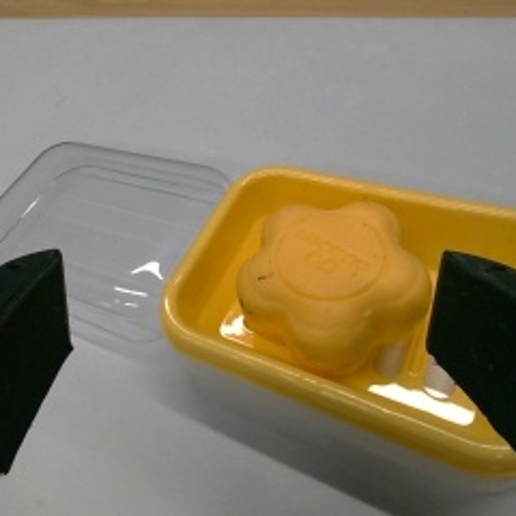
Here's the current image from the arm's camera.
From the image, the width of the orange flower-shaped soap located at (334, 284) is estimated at 5.9 cm.
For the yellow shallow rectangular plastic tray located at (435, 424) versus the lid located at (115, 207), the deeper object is the lid.
